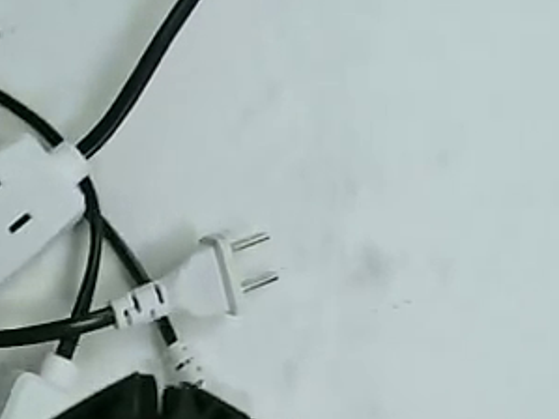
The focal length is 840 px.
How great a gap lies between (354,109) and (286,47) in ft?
0.093

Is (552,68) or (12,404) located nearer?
(12,404)

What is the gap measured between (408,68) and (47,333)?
141 millimetres

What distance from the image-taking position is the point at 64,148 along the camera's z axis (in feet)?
0.759

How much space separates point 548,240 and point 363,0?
0.096 m

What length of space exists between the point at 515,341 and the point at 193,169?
0.112m

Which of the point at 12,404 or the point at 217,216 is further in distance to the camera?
the point at 217,216

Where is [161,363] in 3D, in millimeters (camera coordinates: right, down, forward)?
(-34, 44, 239)

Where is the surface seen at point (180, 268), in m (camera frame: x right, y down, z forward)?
(-0.027, 0.016, 0.232)

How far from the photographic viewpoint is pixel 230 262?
0.234m

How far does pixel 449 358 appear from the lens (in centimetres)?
25.9

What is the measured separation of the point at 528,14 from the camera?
0.292 meters

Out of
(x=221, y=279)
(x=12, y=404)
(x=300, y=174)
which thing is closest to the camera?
(x=12, y=404)

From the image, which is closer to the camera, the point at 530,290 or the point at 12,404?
the point at 12,404

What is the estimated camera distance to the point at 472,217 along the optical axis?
27.1 centimetres

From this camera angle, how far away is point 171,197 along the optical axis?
0.251 metres

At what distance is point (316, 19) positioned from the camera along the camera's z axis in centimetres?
27.5

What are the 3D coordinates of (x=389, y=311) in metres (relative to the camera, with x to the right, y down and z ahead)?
(0.034, 0.031, 0.258)

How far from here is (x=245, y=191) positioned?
257 millimetres

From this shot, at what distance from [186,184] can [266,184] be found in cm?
2.5

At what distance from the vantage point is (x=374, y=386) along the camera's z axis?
9.89 inches

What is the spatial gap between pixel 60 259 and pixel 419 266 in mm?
109

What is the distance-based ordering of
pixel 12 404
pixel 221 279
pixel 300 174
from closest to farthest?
1. pixel 12 404
2. pixel 221 279
3. pixel 300 174
